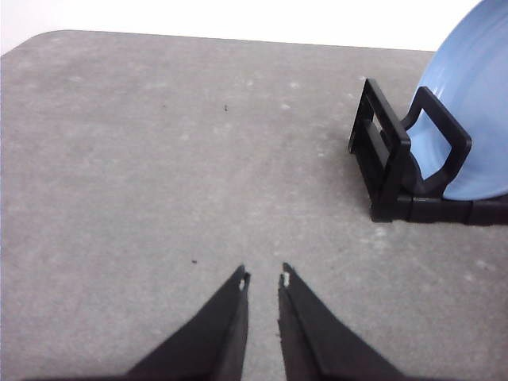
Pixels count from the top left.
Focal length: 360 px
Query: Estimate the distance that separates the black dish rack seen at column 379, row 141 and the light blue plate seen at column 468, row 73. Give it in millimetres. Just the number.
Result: 119
